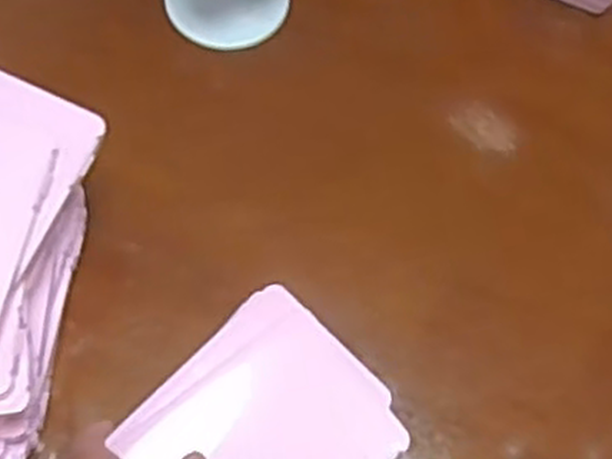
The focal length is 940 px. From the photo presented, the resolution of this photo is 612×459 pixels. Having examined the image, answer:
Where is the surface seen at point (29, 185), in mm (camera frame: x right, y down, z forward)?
(-152, -24, 507)

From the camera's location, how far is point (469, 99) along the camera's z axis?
2.434 feet

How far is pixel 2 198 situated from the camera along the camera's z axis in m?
0.500

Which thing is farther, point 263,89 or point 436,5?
point 436,5

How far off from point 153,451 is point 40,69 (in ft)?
0.993

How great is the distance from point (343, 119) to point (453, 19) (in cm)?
14.7

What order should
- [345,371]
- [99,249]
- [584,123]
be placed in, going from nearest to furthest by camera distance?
1. [345,371]
2. [99,249]
3. [584,123]

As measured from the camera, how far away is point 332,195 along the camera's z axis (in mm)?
681

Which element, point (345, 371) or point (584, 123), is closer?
point (345, 371)

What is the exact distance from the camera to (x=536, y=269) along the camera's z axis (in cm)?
68.0

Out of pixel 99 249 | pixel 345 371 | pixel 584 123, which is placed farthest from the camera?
pixel 584 123

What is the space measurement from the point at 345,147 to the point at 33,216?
0.265 meters

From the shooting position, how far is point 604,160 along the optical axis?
2.384ft

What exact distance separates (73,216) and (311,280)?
17.0 cm

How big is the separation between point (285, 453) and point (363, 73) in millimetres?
298

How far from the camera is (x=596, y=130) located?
738mm

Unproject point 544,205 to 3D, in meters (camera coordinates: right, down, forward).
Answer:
(0.176, -0.019, 0.704)

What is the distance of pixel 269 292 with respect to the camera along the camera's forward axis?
2.042 ft

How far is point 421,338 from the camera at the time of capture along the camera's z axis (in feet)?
2.125

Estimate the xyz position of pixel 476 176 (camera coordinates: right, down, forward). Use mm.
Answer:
(127, -40, 705)

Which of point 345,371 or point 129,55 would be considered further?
point 129,55

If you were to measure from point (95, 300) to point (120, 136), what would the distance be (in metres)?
0.122

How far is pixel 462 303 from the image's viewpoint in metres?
0.660
